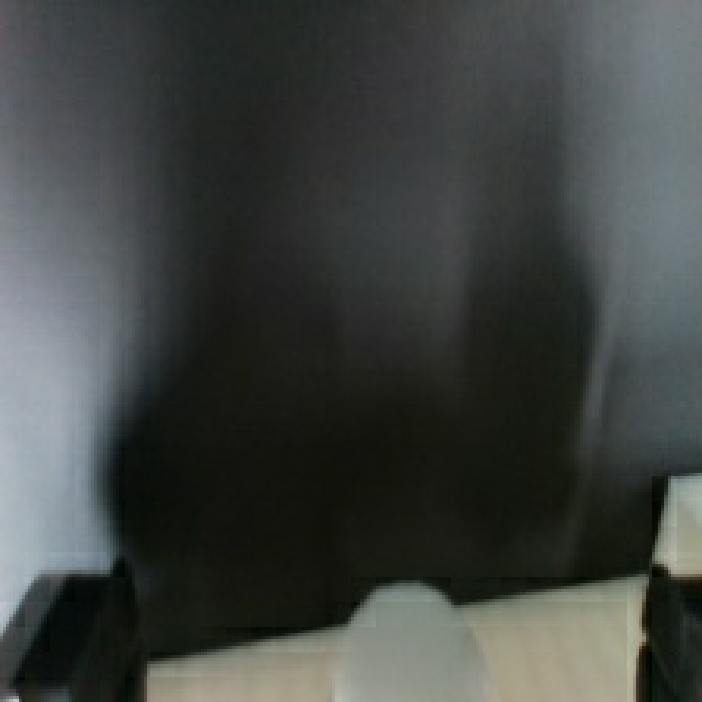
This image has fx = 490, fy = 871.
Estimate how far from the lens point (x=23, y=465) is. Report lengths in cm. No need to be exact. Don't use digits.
eight centimetres
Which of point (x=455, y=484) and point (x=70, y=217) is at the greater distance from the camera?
point (x=455, y=484)
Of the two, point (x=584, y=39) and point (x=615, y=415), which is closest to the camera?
point (x=584, y=39)
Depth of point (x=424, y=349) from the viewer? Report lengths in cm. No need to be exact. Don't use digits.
nine centimetres
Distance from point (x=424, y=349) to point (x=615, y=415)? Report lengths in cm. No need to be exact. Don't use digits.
four centimetres
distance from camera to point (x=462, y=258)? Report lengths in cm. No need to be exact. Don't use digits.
eight centimetres
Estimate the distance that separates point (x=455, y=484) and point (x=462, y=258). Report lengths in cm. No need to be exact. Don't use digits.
three centimetres
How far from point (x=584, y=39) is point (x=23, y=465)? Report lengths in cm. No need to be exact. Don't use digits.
ten centimetres
